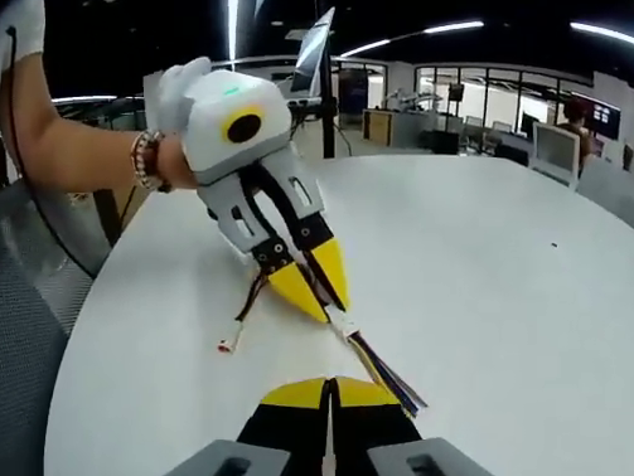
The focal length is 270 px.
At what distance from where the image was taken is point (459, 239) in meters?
0.287

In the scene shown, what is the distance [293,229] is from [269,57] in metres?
6.214

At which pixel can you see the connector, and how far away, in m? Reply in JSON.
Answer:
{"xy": [343, 323], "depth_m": 0.175}

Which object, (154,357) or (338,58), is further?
(338,58)

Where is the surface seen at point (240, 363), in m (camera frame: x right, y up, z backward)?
(-0.052, -0.082, -0.157)

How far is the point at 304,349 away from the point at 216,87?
17.4 centimetres

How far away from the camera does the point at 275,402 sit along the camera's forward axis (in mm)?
84

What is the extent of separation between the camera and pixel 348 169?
564 millimetres

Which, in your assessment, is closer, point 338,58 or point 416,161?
point 416,161

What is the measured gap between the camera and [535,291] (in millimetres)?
196

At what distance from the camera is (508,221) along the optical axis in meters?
0.337

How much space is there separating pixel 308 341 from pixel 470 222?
0.286 m

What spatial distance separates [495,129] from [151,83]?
6726mm

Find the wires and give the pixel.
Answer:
(386, 372)

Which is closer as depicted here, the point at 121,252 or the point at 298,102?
the point at 121,252

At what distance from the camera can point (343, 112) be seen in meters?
5.163

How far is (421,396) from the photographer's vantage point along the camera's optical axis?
0.129m

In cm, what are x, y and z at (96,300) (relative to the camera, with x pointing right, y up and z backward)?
(-24.1, -6.0, -21.1)

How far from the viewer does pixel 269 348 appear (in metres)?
0.168
